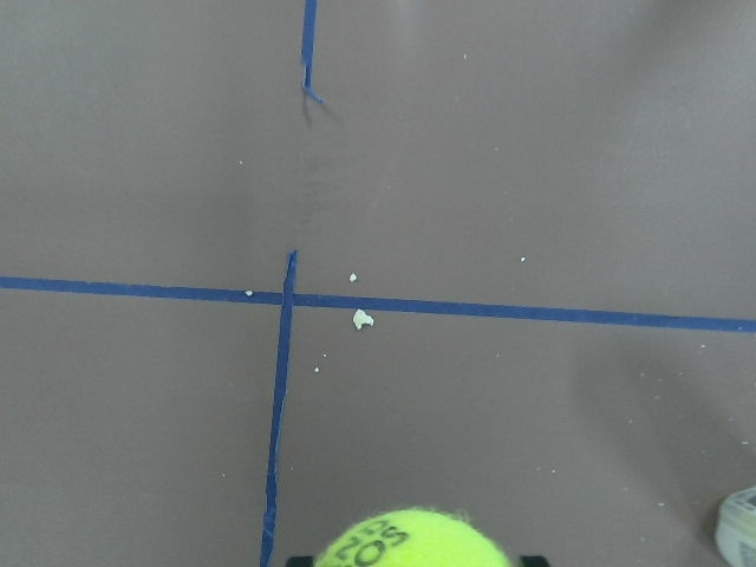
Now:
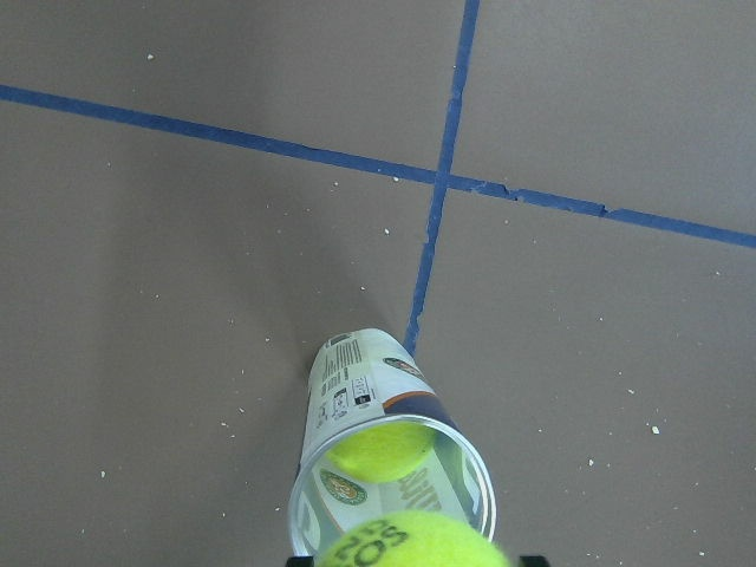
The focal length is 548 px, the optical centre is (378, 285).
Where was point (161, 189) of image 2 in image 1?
[544, 371]
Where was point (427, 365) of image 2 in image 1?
out of view
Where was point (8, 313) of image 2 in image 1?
[420, 500]
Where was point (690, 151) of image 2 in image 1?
out of view
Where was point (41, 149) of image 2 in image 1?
[439, 348]
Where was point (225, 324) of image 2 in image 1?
[618, 492]
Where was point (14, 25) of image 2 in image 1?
[409, 249]
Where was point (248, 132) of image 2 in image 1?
[615, 311]
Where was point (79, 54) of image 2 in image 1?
[463, 265]
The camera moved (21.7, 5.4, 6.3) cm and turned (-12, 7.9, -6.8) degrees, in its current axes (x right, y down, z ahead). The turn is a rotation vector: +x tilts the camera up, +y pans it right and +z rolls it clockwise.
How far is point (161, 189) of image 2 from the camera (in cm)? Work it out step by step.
Same point in image 1: (544, 371)
Lens distortion: small
Corrected for the turn = (544, 371) rotated by (12, -7.9, 6.8) degrees = (459, 269)
Shift in x = 459 - 161 = 298 px
Pixels from centre = 459 - 378 = 81 px
Depth = (focal length · move right - pixels from centre · move ahead) / shift = (548 · 21.7 - 81 · 6.3) / 298 = (11891.6 - 510.3) / 298 = 11381.3 / 298 = 38.2 cm
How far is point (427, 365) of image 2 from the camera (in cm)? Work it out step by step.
Same point in image 1: out of view, so can't triangulate
Depth by eye ≈ 41.4 cm
